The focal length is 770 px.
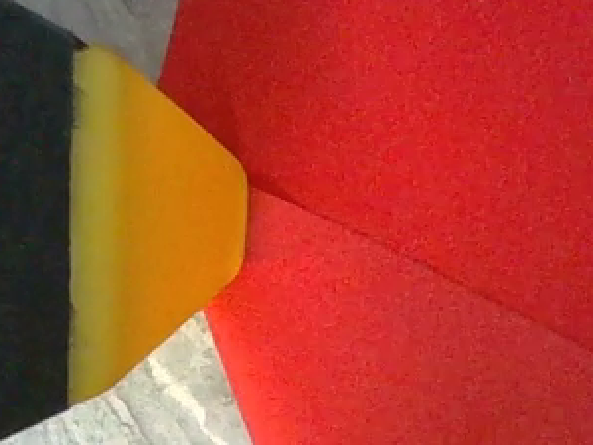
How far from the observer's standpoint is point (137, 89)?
0.254 ft

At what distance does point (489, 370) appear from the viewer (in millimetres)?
91

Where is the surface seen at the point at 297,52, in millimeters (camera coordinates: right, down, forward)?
(0, -21, 102)

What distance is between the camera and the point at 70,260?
7.2cm

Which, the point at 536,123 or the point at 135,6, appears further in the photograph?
the point at 135,6

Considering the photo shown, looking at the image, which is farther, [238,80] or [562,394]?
[238,80]

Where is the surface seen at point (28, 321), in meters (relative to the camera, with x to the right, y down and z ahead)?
(-0.025, 0.009, 0.070)

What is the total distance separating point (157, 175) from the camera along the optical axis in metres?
0.08

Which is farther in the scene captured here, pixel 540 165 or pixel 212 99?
pixel 212 99

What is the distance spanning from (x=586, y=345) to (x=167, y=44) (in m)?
0.07

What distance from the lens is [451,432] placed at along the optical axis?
9.3 cm

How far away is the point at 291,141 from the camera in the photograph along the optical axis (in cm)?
10.4

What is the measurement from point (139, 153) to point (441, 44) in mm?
38

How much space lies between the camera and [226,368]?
4.36 inches

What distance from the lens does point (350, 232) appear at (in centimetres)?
10.0

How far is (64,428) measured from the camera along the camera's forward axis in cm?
13.0

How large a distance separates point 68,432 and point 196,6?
73mm

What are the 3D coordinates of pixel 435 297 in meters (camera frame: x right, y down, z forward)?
(0.017, 0.009, 0.095)

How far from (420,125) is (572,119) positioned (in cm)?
1.7

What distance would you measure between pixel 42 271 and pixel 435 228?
47 millimetres

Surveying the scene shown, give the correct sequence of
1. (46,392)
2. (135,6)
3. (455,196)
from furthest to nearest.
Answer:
(135,6), (455,196), (46,392)

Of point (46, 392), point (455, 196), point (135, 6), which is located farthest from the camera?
point (135, 6)
